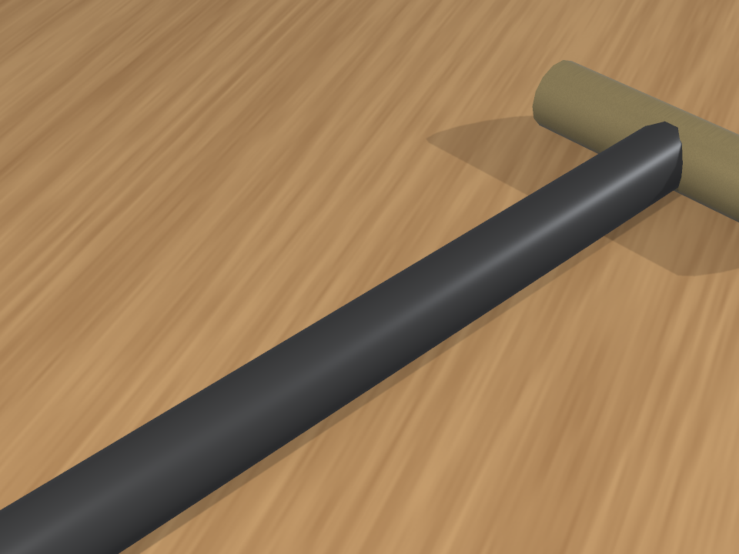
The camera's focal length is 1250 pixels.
### Say which is more distant from the camera: point (x=452, y=108) or point (x=315, y=355).
A. point (x=452, y=108)
B. point (x=315, y=355)
A

### Which is closer to the camera if you compare point (x=604, y=165) and point (x=398, y=308)?
A. point (x=604, y=165)
B. point (x=398, y=308)
B

### From this vantage point, how far off is point (x=174, y=505)?
A. 15.9 cm
B. 31.5 cm
B

### From where this photo was taken, how far away is point (x=489, y=229)?
A. 18.0 cm
B. 38.6 cm
B

### Tell me the distance between point (x=398, y=308) and point (x=315, y=355).
A. 3.1 cm
B. 5.2 cm
A

